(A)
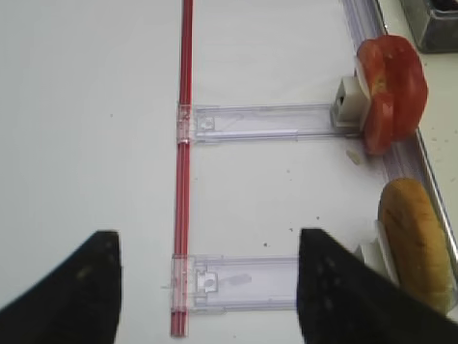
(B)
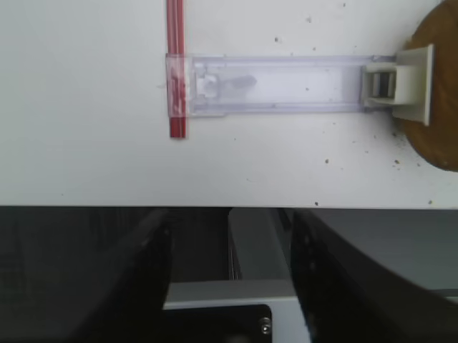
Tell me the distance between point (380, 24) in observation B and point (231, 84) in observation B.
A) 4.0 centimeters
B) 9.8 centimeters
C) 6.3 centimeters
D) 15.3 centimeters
B) 9.8 centimeters
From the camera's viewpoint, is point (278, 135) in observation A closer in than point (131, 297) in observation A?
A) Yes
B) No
B) No
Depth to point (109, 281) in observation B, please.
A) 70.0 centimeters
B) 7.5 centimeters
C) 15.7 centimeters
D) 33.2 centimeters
B) 7.5 centimeters
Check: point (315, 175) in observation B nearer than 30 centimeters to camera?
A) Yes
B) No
A) Yes
